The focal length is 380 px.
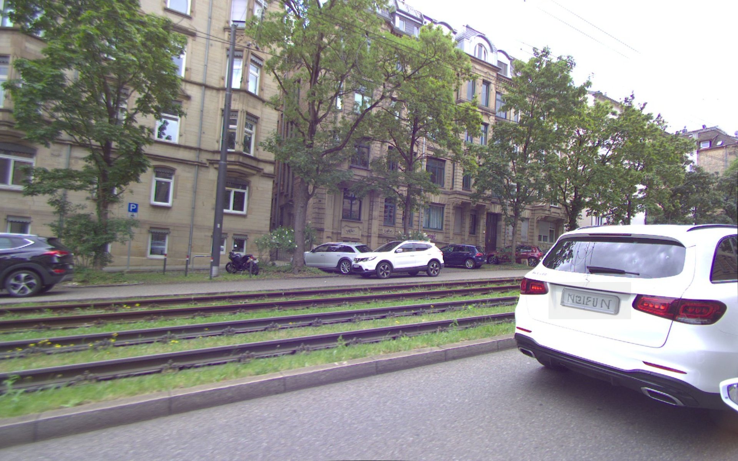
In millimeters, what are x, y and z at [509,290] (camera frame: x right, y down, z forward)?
(1104, 444, 3041)

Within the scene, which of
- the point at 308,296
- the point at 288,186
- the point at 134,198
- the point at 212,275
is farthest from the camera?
the point at 288,186

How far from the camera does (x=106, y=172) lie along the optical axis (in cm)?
1340

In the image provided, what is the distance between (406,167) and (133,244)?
1463 cm

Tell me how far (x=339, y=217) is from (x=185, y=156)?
9700 millimetres

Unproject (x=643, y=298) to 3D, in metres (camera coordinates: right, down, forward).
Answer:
(1.76, 0.40, 2.45)

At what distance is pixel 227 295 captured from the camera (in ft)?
29.0

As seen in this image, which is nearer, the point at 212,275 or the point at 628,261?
the point at 628,261

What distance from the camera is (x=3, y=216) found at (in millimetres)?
16767

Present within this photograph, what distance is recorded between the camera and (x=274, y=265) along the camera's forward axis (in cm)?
1788

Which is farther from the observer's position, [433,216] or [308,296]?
[433,216]

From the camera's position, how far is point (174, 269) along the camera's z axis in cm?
1766

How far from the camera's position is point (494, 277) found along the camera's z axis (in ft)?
10.2

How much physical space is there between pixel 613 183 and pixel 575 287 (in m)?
30.7

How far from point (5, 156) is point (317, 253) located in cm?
1463

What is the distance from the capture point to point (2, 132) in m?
16.6

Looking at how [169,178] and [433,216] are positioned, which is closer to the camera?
[169,178]

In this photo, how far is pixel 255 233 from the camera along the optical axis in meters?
22.2

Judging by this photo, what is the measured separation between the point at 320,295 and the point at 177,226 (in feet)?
47.2

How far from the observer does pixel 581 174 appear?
27.3 m

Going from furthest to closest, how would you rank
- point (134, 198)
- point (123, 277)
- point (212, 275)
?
point (134, 198) > point (212, 275) > point (123, 277)

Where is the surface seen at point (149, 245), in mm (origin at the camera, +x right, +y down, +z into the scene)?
(-11741, 632, 19987)

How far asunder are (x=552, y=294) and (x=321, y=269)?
51.2ft
